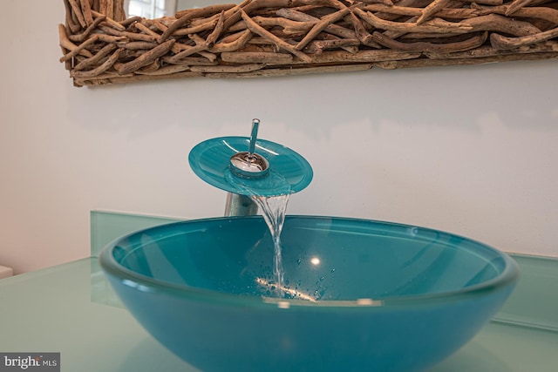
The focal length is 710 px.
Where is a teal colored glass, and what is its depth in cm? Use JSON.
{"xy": [265, 186], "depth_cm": 99.2}
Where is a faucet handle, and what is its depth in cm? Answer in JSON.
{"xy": [249, 158], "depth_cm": 101.0}
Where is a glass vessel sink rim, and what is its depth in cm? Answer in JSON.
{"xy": [273, 302], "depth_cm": 63.6}
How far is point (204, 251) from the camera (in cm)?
93.3
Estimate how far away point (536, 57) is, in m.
0.971
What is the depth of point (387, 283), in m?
0.917
